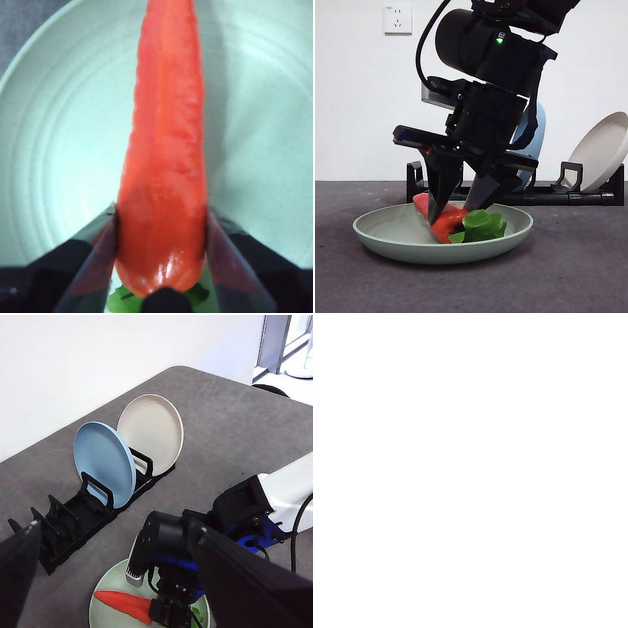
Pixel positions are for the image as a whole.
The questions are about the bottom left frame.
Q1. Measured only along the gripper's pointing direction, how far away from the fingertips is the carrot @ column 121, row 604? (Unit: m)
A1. 0.290 meters.

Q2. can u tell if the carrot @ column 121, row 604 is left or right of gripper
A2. Right.

